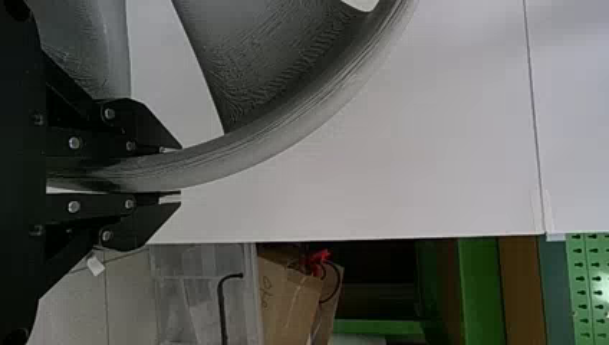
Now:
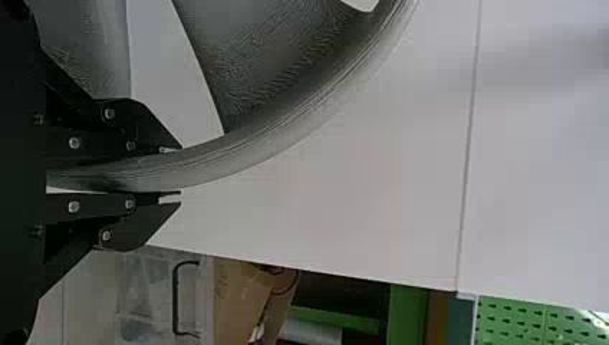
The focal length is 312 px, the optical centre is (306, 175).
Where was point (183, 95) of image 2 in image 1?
hidden
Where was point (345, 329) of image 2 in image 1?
[389, 339]
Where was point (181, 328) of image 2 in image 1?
out of view
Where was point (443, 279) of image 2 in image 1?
[530, 224]
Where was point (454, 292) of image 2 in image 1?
[544, 234]
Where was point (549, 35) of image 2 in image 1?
out of view
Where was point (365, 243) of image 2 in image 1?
[445, 201]
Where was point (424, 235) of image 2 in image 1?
[503, 182]
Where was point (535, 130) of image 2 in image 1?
[595, 65]
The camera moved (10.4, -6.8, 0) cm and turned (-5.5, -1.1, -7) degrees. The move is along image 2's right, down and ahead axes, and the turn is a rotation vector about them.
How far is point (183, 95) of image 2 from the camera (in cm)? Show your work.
In image 1: hidden, so can't triangulate
Depth ≈ 43.6 cm
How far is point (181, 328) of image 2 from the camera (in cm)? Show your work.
In image 1: out of view, so can't triangulate
Depth ≈ 77.5 cm
